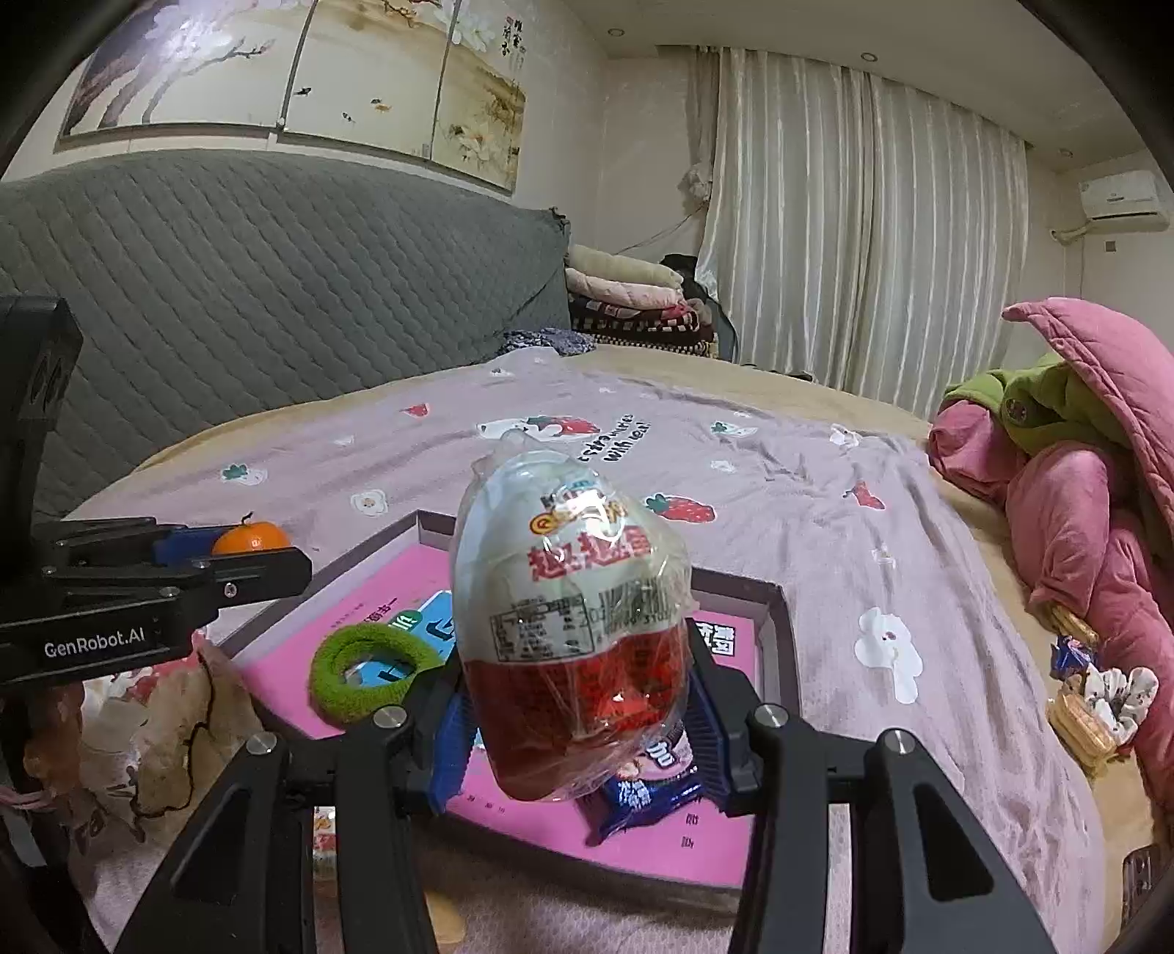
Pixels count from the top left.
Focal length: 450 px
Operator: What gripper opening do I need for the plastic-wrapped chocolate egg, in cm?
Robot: 4.8 centimeters
